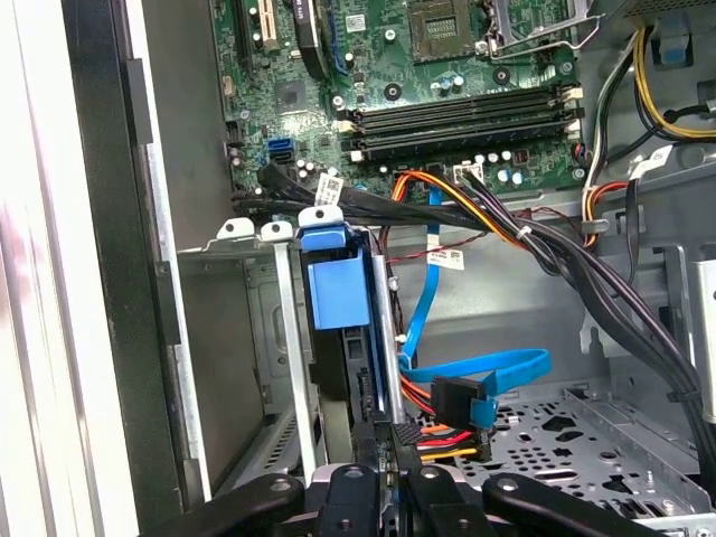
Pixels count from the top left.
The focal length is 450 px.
Q1. Depth reading at the surface at (697, 58)? A rough figure will do. Reply in plain English.
A1. About 30 cm from the camera.

Q2. In this picture, how far from the camera is the surface at (627, 369)? A rough figure will do. Reply in plain English.
A2. 29 cm.

Q3. Give me the depth of the surface at (43, 126). A rough figure will do. Reply in plain English.
A3. Depth: 34 cm.

Q4. How far does the surface at (596, 45) lie from the point of view of this shot? A rough figure will do. Reply in plain English.
A4. It's 30 cm away.

Q5. Please report the distance between the lens and the surface at (34, 109). A rough figure will do. Reply in plain English.
A5. Depth: 34 cm.

Q6. What's the camera depth reading for the surface at (567, 302)? A rough figure will do. Reply in plain English.
A6. It's about 32 cm away.

Q7. Could you tell me how far apart the surface at (685, 114) and the surface at (43, 126) really are? A rough figure will do. Reply in plain English.
A7. Best guess: 47 cm.

Q8. What's the straight distance from the surface at (627, 369) over to the surface at (34, 109)? A rough figure will do. Reply in plain English.
A8. About 47 cm, straight-line.

